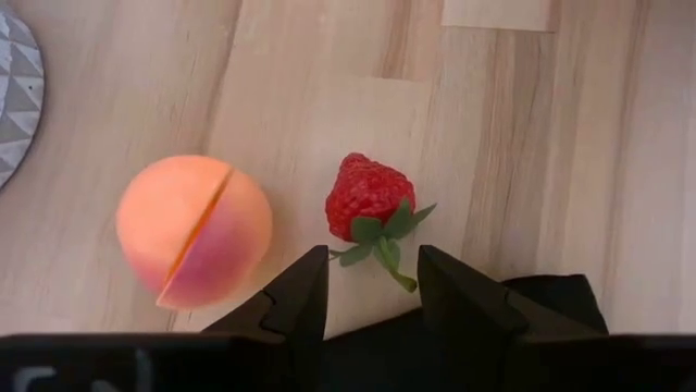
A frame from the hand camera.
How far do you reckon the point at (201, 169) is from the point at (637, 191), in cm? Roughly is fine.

about 15 cm

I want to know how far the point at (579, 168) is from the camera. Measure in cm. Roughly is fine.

about 13 cm

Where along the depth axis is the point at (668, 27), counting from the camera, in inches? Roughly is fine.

about 5 in

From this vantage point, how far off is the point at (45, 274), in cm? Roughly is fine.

about 16 cm

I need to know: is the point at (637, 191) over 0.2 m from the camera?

no

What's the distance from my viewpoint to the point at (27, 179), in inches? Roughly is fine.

about 7 in

